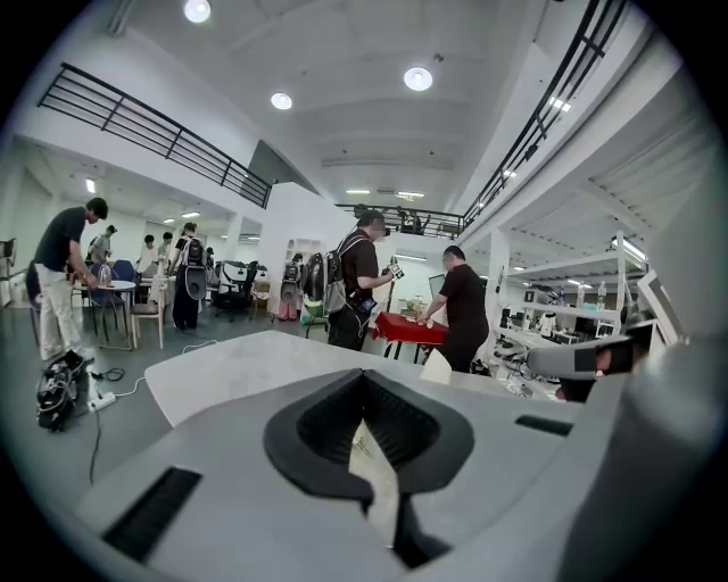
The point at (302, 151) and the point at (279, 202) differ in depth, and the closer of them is the point at (279, 202).
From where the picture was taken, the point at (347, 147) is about 5.16 meters away.
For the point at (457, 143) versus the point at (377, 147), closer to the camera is the point at (457, 143).
